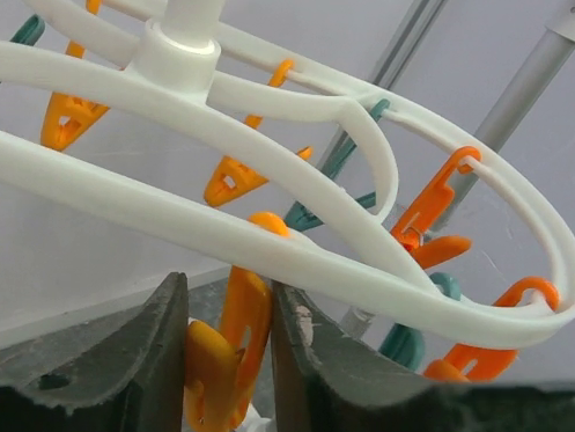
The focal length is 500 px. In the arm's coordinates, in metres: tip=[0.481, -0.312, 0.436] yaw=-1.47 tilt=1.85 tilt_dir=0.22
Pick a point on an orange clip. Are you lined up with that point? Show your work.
Orange clip: at (222, 361)
Where the gripper would land if lowered straight down: (229, 281)
Offset right in the picture ≈ -0.001 m
Offset up in the picture ≈ -0.030 m
Picture right, in the arm's axes = (cos(yaw), sin(yaw)) = (cos(-1.47), sin(-1.47)) = (0.101, -0.995)
Picture up, in the arm's axes = (-sin(yaw), cos(yaw)) = (0.995, 0.101)
Move = offset right × picture right + offset up × picture up = -0.001 × (0.101, -0.995) + (-0.030) × (0.995, 0.101) = (-0.030, -0.002) m
Goal = tip + move = (0.481, -0.312) + (-0.030, -0.002) = (0.451, -0.314) m
Distance to move = √((-0.030)² + (-0.002)²) = 0.030 m
Lined up (within 0.02 m)? 0.030 ≥ 0.02, so no
